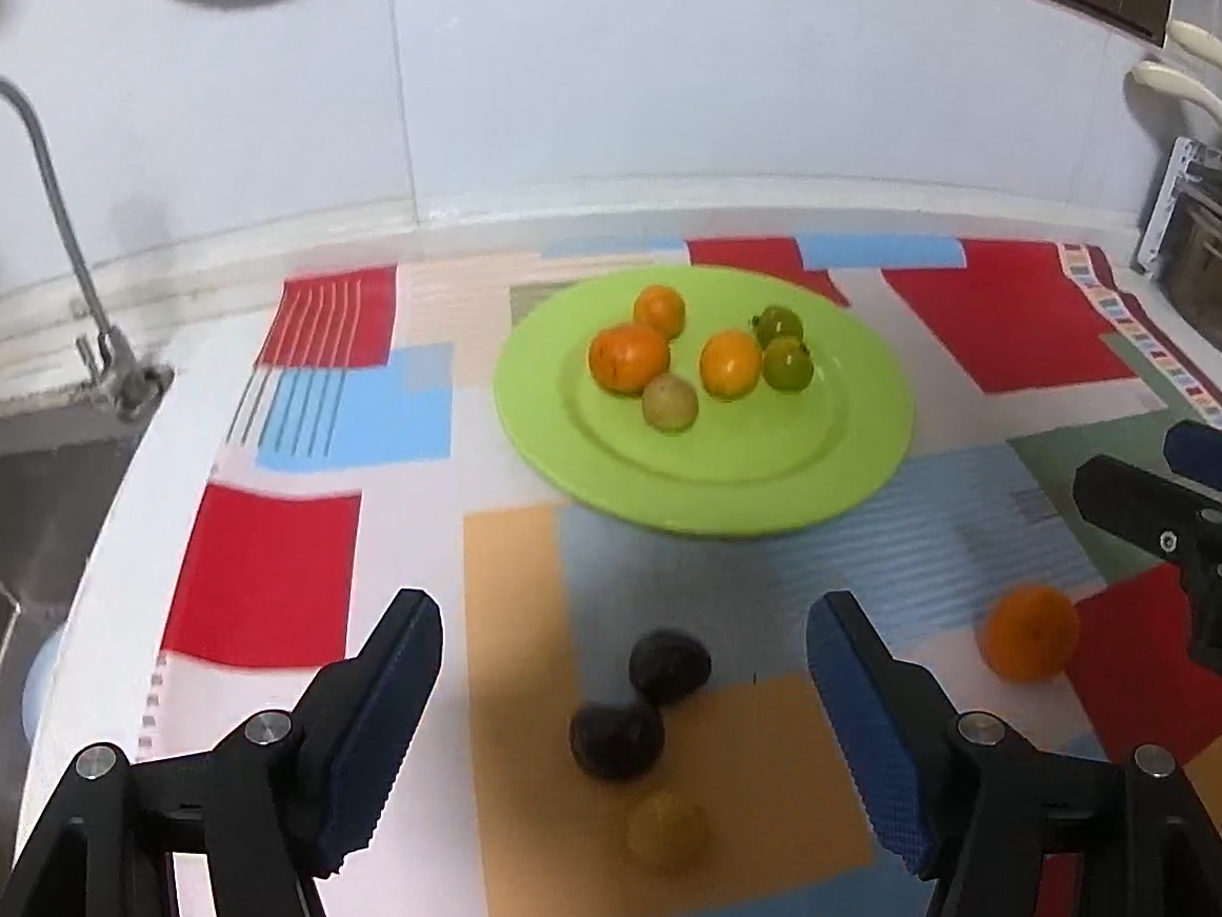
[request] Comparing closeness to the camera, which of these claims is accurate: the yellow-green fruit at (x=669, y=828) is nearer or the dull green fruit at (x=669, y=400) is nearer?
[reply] the yellow-green fruit is nearer
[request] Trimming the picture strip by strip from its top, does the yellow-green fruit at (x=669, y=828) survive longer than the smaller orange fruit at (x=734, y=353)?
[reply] yes
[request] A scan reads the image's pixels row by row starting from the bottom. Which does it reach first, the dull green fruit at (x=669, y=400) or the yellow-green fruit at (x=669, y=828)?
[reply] the yellow-green fruit
